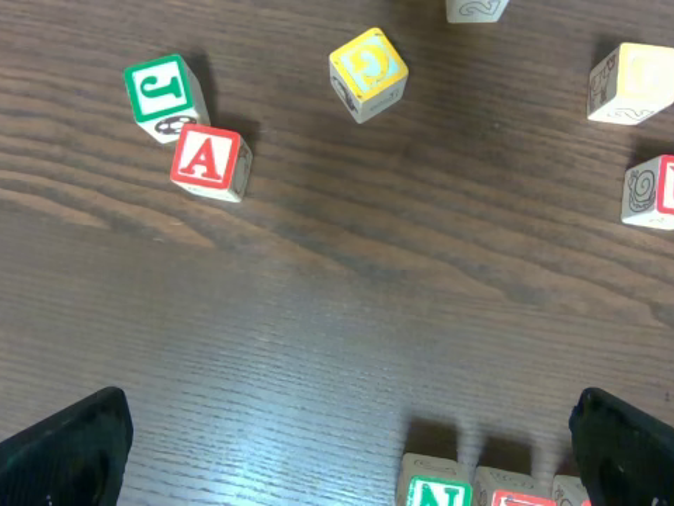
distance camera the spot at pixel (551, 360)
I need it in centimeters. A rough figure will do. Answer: The depth is 24 cm.
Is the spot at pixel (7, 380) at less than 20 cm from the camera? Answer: no
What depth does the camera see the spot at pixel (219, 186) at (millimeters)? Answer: About 224 mm from the camera.
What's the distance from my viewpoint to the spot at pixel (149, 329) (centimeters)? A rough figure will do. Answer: About 25 cm.
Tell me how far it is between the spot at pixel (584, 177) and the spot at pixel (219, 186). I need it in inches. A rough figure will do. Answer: Roughly 8 in in a straight line.
